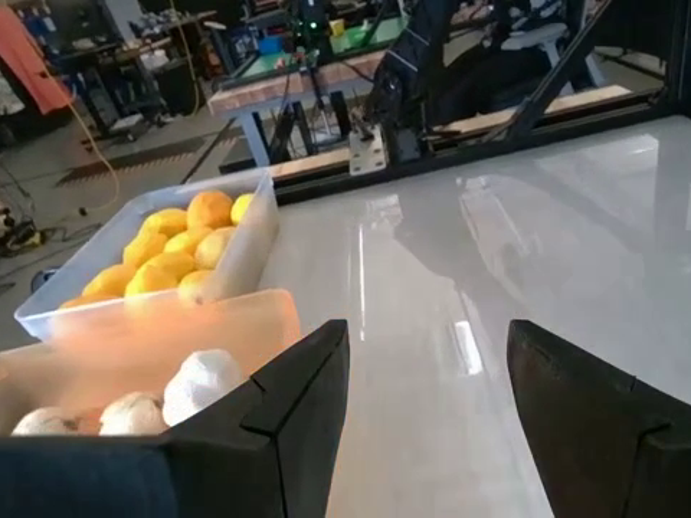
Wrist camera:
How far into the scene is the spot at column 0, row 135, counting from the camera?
Its depth is about 4314 millimetres.
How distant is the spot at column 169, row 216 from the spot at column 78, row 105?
They're about 5010 millimetres apart.
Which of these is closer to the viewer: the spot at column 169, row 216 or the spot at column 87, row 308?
Should be the spot at column 87, row 308.
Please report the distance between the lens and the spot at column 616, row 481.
It's about 61 millimetres away.
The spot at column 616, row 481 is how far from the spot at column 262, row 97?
My estimate is 1681 millimetres.
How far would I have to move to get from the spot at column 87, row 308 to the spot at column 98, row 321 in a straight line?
Approximately 15 millimetres.
